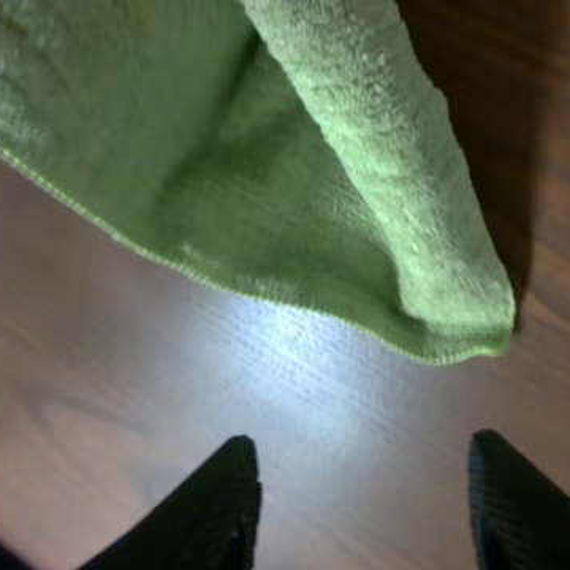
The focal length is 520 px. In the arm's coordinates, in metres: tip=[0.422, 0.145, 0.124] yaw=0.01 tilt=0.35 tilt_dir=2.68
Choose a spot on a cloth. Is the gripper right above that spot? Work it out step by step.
Cloth: at (228, 124)
Going straight down, the gripper lands at: (446, 299)
Gap right in the image ≈ -0.086 m
Gap up in the image ≈ 0.065 m
Image right, in the arm's axes = (cos(yaw), sin(yaw)) = (cos(0.01), sin(0.01)) = (1.000, 0.010)
Image up, in the arm's axes = (-sin(yaw), cos(yaw)) = (-0.010, 1.000)
Move = gap right × image right + gap up × image up = -0.086 × (1.000, 0.010) + 0.065 × (-0.010, 1.000) = (-0.087, 0.064) m
Goal = tip + move = (0.422, 0.145) + (-0.087, 0.064) = (0.335, 0.209) m
Distance to move = √((-0.087)² + 0.064²) = 0.108 m
Lined up (within 0.02 m)? 0.108 ≥ 0.02, so no
